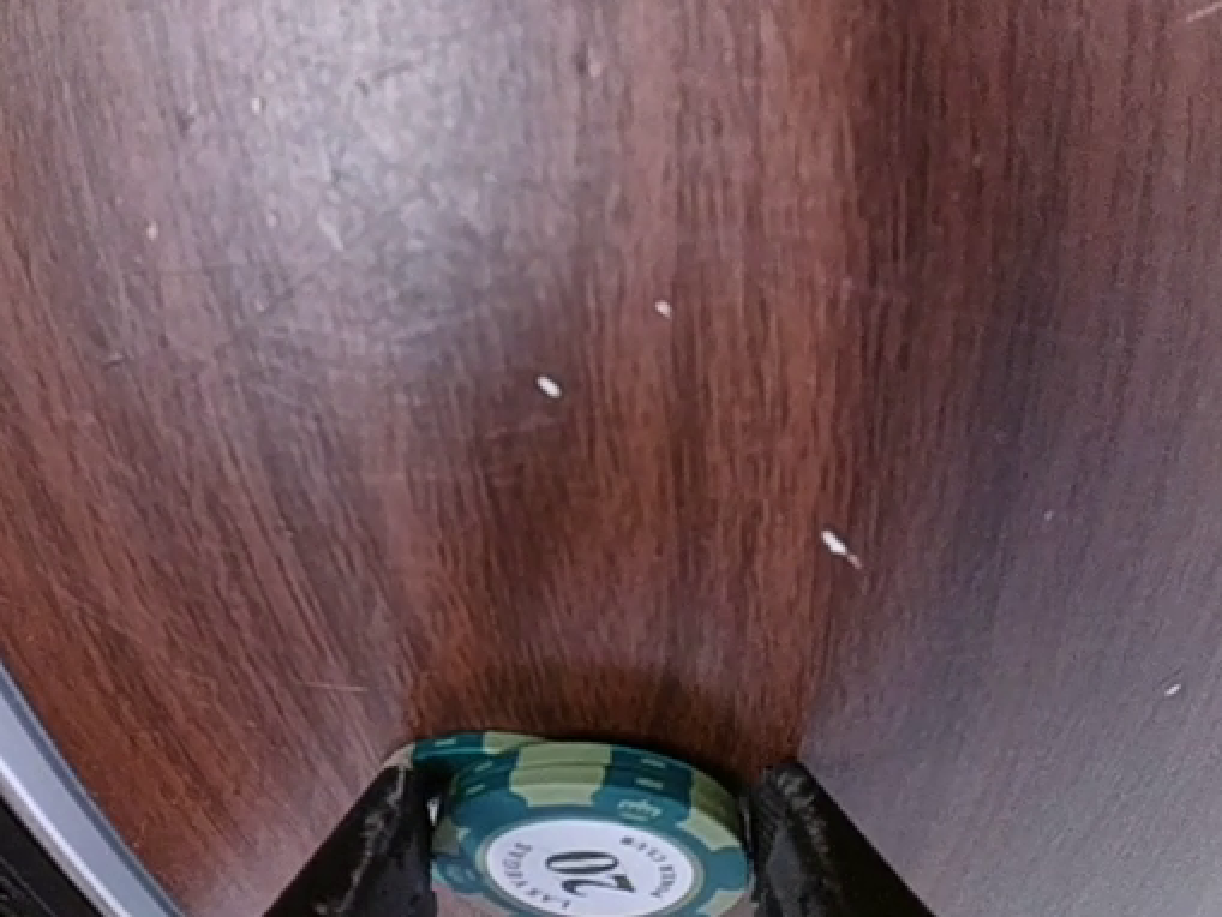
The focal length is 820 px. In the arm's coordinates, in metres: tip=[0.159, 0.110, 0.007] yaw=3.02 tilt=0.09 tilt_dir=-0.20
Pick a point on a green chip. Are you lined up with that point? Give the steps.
Green chip: at (584, 841)
Going straight down, the gripper lands at: (591, 805)
Gap right in the picture ≈ -0.001 m
Gap up in the picture ≈ 0.002 m
Picture right, in the arm's axes = (cos(yaw), sin(yaw)) = (cos(3.02), sin(3.02)) = (-0.993, 0.121)
Picture up, in the arm's axes = (-sin(yaw), cos(yaw)) = (-0.121, -0.993)
Move = gap right * picture right + gap up * picture up = -0.001 * (-0.993, 0.121) + 0.002 * (-0.121, -0.993) = (0.001, -0.002) m
New position = tip + move = (0.159, 0.110) + (0.001, -0.002) = (0.160, 0.108) m
Distance to move = sqrt(0.001^2 + (-0.002)^2) = 0.002 m
Lined up (within 0.02 m)? 0.002 < 0.02, so yes
